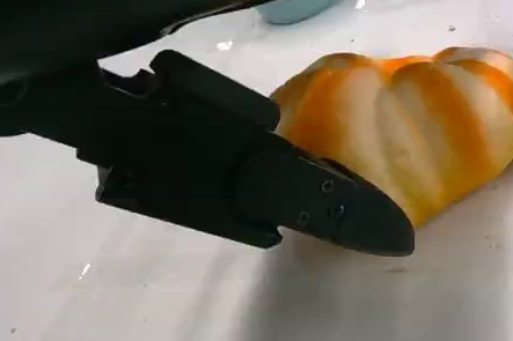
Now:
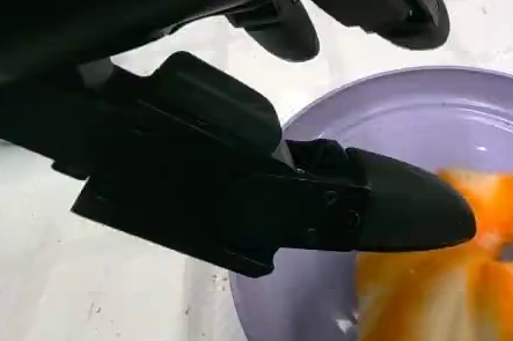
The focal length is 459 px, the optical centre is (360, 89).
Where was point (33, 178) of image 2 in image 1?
[303, 55]
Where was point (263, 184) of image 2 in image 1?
on the gripper
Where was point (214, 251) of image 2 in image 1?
on the gripper
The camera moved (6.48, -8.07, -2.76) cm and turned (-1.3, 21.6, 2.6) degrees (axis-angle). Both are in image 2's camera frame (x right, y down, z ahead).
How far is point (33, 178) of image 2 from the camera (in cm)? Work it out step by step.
In image 1: (303, 55)
Lens distortion: too large to triangulate
Depth by eye ≈ 28.6 cm
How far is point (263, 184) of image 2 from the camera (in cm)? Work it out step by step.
In image 1: it moves with the camera, so can't triangulate
Depth by eye ≈ 9.4 cm
